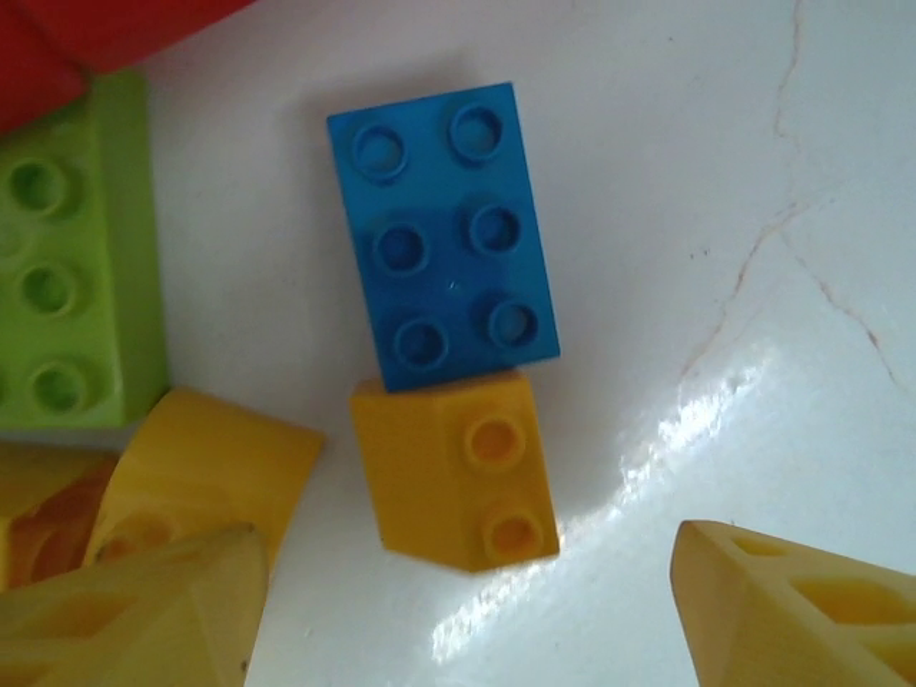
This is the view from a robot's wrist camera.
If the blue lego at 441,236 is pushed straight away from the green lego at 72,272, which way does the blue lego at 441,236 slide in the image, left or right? Right
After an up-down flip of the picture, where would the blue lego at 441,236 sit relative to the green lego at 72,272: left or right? Right
